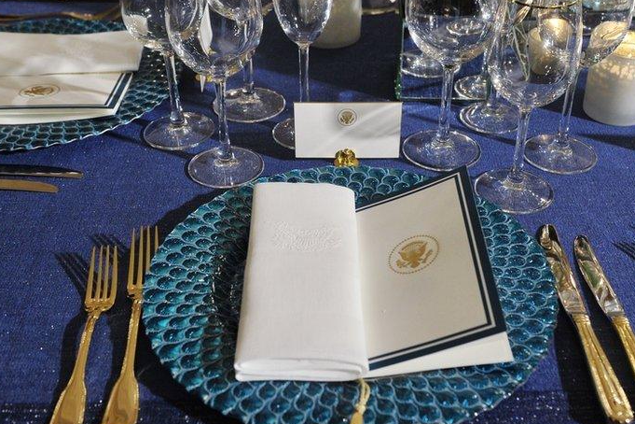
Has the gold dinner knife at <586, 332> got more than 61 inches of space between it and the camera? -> no
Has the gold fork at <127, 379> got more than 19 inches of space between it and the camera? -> yes
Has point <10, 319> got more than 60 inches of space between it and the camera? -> no
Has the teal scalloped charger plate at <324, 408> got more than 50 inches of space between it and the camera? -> no
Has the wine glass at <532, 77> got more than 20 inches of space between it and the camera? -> yes
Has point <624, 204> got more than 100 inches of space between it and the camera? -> no
